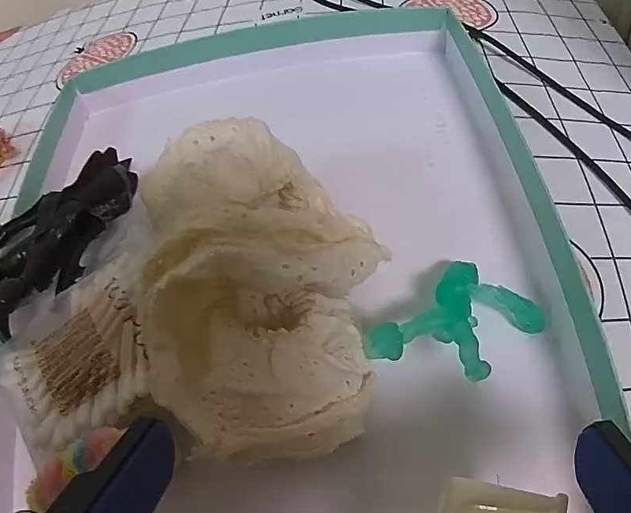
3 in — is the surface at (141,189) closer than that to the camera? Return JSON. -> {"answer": false}
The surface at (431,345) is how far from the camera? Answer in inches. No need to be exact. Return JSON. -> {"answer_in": 7}
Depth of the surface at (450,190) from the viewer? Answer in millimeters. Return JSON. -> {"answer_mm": 205}
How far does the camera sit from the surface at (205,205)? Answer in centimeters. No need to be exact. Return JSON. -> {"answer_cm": 15}
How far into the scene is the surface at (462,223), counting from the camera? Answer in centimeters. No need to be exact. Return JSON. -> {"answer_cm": 20}
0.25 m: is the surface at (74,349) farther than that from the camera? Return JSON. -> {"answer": false}
